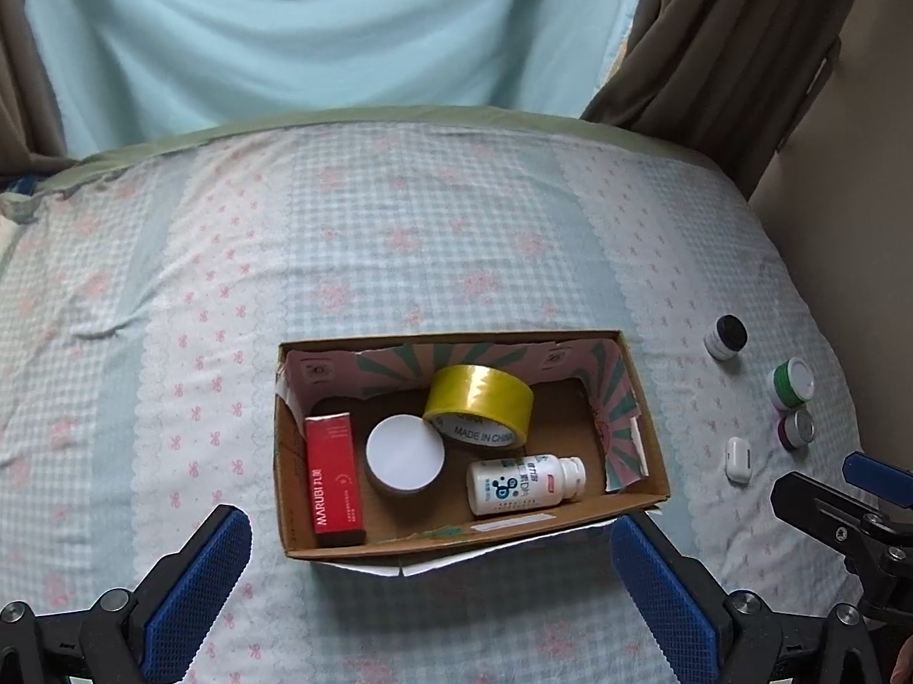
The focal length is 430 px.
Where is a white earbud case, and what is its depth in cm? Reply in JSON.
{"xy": [738, 460], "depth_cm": 43.7}
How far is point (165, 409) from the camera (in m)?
0.40
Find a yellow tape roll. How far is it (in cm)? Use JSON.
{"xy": [479, 403], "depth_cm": 34.6}
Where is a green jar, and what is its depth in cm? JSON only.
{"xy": [793, 382], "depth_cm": 45.3}
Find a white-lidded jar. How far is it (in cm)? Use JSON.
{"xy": [404, 452], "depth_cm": 37.0}
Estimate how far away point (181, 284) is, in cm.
45.6
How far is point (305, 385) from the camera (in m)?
0.38
